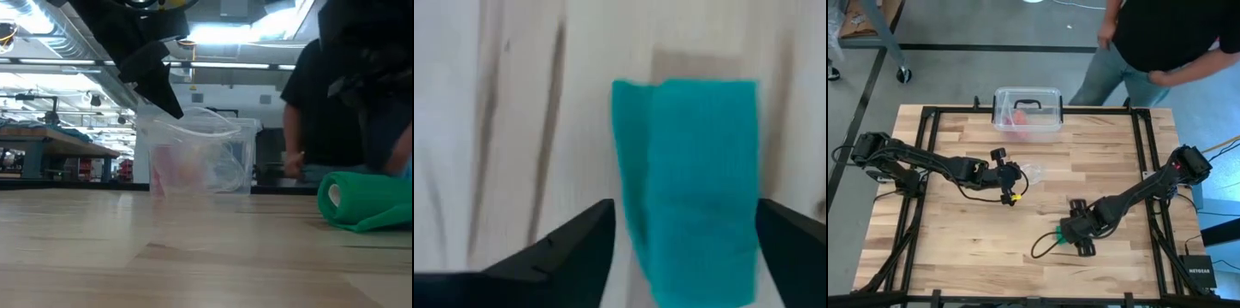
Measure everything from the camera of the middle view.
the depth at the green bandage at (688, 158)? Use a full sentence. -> The scene depth at the green bandage at (688, 158) is 10.9 cm.
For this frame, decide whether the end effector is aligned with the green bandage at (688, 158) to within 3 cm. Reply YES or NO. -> YES
